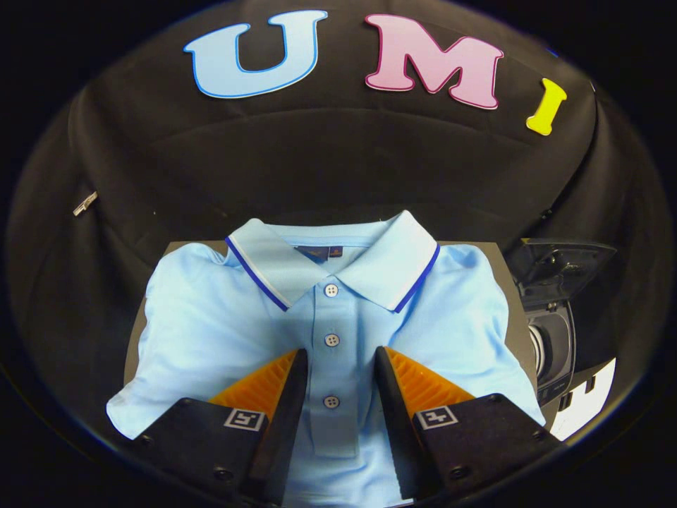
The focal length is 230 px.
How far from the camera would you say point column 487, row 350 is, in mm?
Around 141 mm
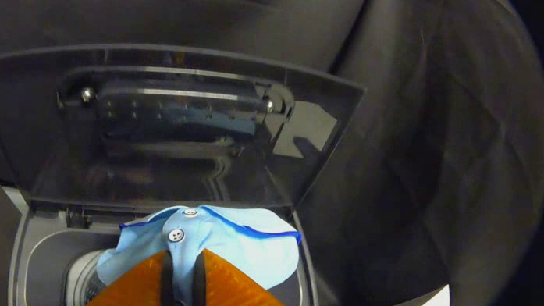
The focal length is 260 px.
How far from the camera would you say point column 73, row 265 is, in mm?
Around 238 mm
